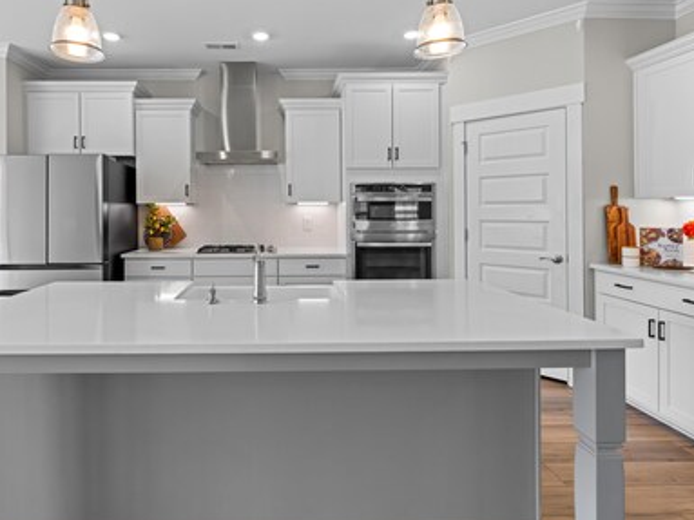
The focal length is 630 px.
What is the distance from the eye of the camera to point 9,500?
2.28m

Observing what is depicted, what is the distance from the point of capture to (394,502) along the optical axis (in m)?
2.44

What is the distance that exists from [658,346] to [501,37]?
240cm

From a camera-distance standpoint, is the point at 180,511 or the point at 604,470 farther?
the point at 180,511

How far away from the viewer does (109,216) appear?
4.73 metres

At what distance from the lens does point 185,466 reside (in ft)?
7.67

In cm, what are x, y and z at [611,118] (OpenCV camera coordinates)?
(174, -95, 438)

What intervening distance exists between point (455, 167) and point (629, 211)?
1265 mm

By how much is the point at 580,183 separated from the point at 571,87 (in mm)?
651

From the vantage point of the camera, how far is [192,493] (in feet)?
7.74

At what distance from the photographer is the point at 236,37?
15.3ft

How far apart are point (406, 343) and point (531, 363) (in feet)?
1.19

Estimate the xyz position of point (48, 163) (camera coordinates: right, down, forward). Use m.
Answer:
(-2.27, -0.73, 4.52)

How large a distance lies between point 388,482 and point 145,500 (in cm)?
92

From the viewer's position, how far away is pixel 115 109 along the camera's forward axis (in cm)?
511

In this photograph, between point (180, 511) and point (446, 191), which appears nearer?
point (180, 511)

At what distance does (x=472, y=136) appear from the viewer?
4.94 meters

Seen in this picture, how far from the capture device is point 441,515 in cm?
247

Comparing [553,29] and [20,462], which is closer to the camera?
[20,462]

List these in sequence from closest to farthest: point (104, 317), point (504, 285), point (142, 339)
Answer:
point (142, 339) → point (104, 317) → point (504, 285)

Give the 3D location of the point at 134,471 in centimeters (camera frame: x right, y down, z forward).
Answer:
(-80, 80, 232)

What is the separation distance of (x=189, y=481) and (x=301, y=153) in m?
3.43

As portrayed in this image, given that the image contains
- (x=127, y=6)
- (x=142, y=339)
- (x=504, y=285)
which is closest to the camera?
(x=142, y=339)
